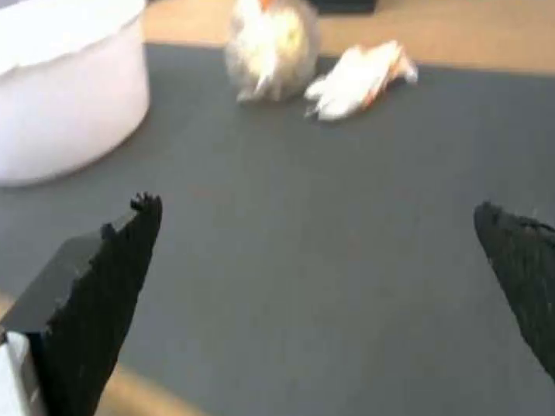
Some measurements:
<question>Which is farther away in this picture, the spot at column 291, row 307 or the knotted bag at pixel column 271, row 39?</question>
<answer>The knotted bag at pixel column 271, row 39.</answer>
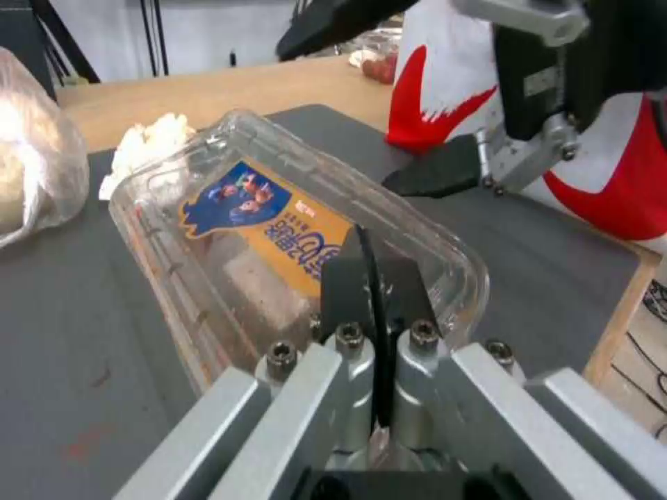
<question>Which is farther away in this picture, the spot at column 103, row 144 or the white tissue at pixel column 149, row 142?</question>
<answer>The spot at column 103, row 144.</answer>
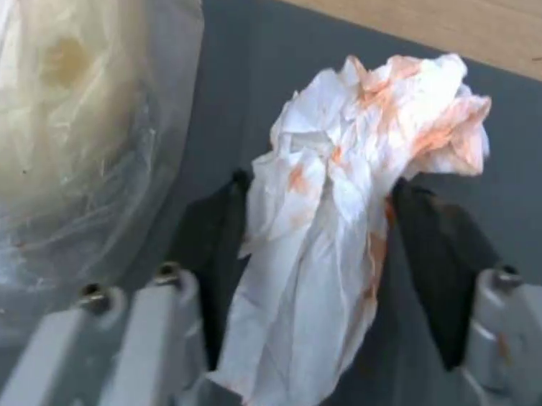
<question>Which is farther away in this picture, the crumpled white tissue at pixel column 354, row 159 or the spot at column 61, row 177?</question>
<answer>The crumpled white tissue at pixel column 354, row 159.</answer>
